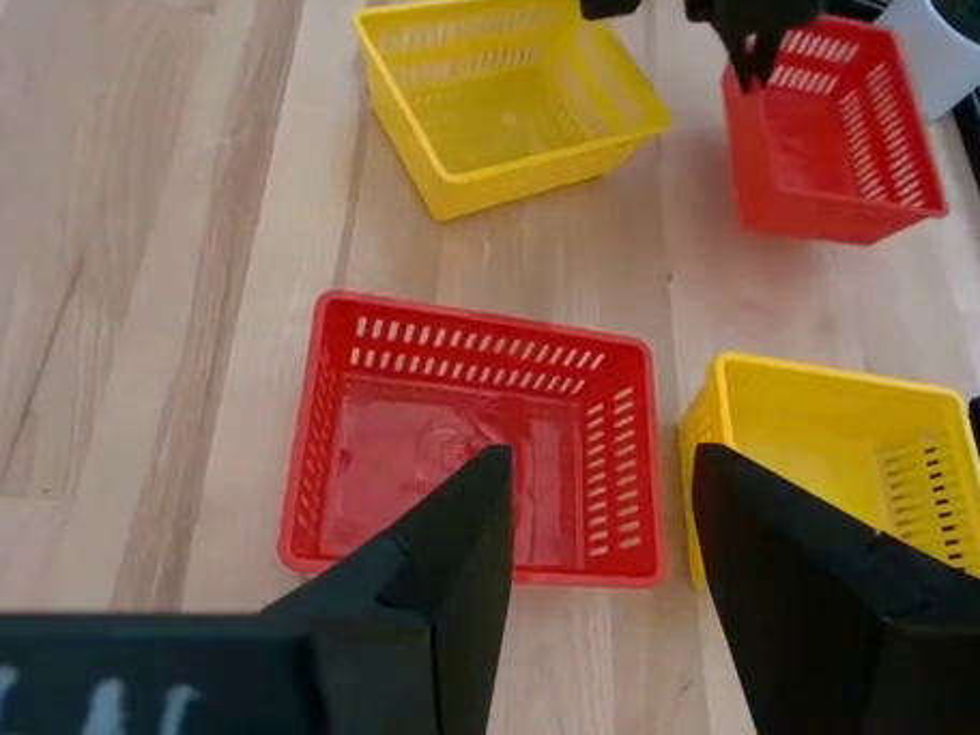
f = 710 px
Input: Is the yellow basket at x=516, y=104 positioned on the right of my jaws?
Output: No.
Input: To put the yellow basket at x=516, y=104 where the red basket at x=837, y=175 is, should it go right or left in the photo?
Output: Right.
